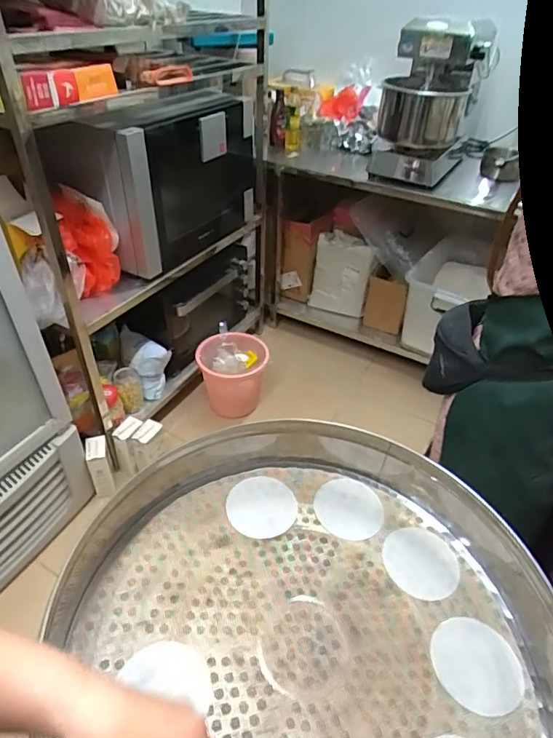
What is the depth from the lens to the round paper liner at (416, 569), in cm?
61.0
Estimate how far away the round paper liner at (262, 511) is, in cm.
65.2
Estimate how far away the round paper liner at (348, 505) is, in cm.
66.1
